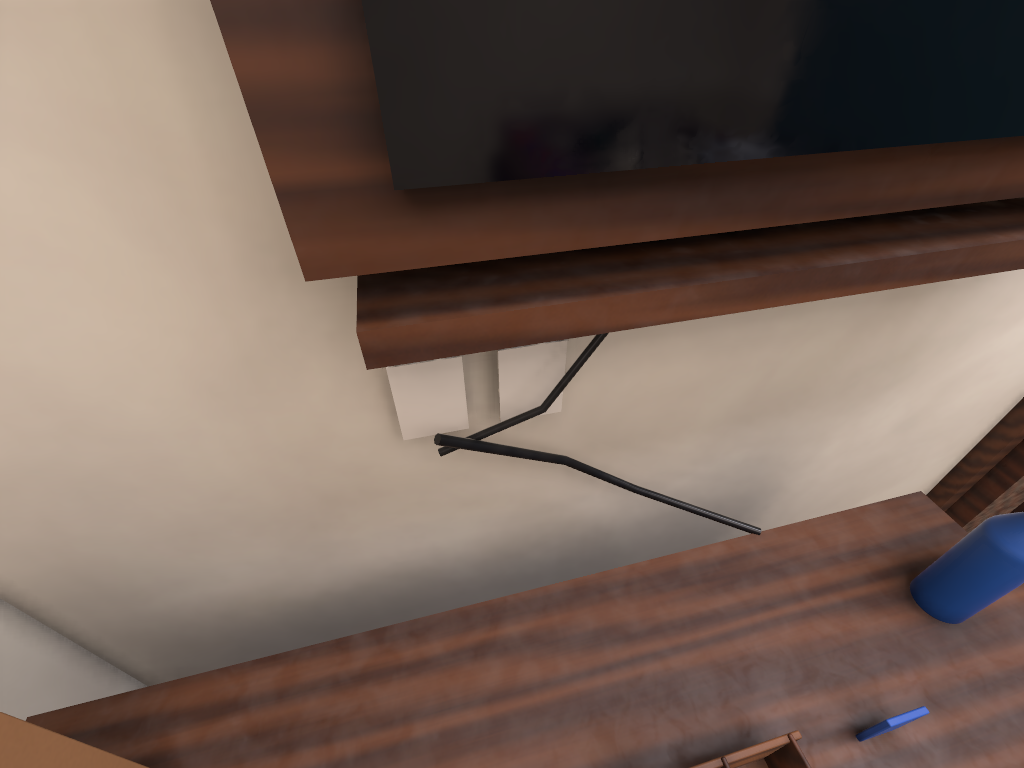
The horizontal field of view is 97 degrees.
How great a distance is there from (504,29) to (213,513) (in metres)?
0.81

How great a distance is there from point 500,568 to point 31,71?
3.553 feet

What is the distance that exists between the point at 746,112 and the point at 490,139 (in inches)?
6.83

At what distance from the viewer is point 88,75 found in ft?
1.26

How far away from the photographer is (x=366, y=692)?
65.4 cm

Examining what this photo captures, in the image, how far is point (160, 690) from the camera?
65.8cm

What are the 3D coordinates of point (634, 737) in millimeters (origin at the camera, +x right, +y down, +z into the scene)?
(165, 477, 613)

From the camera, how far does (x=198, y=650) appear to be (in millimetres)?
1012

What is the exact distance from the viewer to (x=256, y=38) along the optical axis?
0.26 metres

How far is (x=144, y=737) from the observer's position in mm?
617

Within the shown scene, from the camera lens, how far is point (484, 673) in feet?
2.20

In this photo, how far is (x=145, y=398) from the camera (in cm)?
58.7

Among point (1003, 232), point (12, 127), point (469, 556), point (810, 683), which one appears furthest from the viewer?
point (469, 556)

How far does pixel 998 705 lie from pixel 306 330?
3.541 ft

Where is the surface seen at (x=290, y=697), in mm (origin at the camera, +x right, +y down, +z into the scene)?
(-317, 449, 650)

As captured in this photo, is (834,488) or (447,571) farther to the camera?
(834,488)

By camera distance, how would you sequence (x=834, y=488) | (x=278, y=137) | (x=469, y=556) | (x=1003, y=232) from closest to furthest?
1. (x=278, y=137)
2. (x=1003, y=232)
3. (x=469, y=556)
4. (x=834, y=488)

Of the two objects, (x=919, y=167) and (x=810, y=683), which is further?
(x=810, y=683)

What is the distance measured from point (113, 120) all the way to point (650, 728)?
91.7cm

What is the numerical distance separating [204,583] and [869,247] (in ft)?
3.82

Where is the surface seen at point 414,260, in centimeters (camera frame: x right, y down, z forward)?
(-7.9, -10.0, 36.8)

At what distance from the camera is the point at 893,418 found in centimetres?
110.4

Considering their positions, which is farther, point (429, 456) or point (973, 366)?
point (973, 366)
